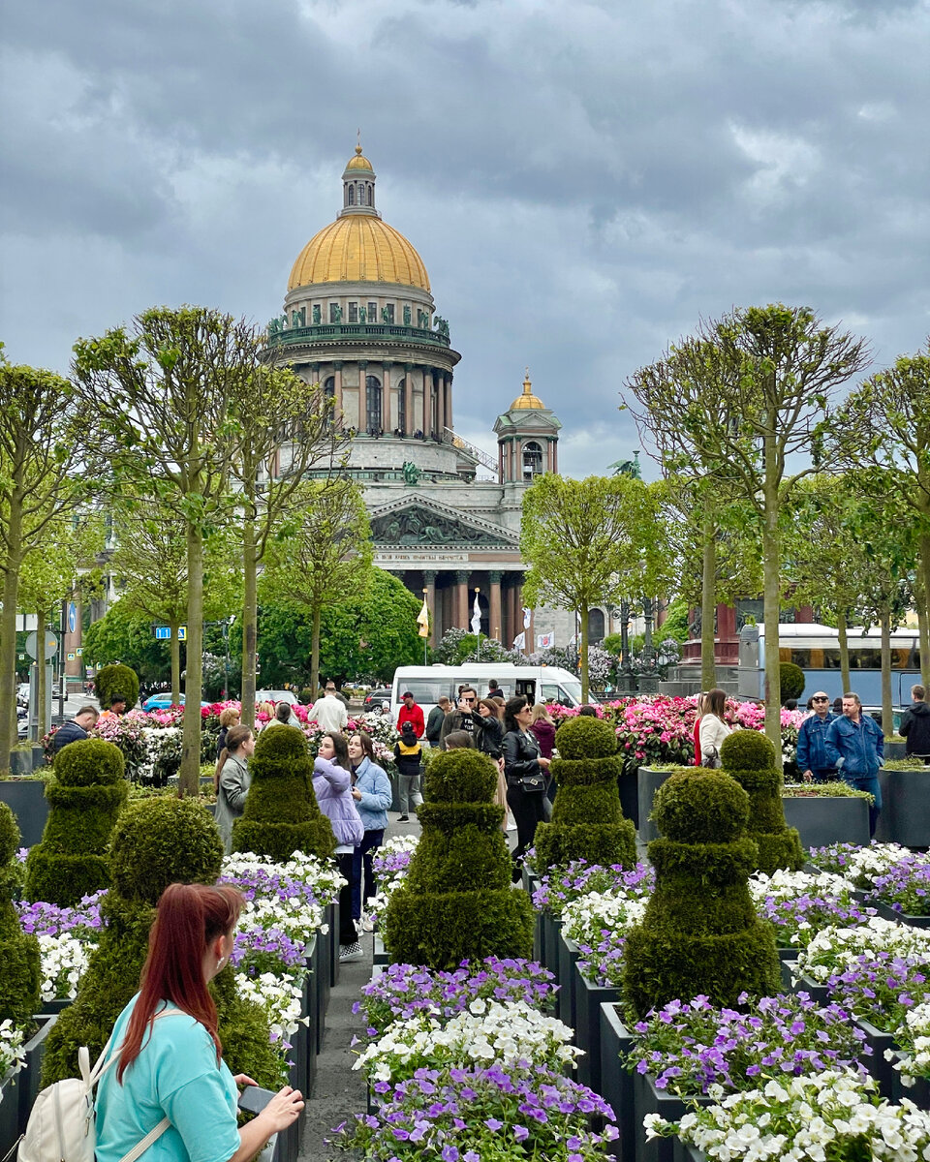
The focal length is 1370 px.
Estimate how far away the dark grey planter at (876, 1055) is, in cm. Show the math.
Edge pixels: (858, 1018), (895, 1101)
Physical size ~ 39.8 cm
Size in the image = sqrt((895 - 858)**2 + (1101 - 1018)**2) = 91 px
Depth = focal length * physical size / size in the image = 1370 * 39.8 / 91 = 599.2 cm
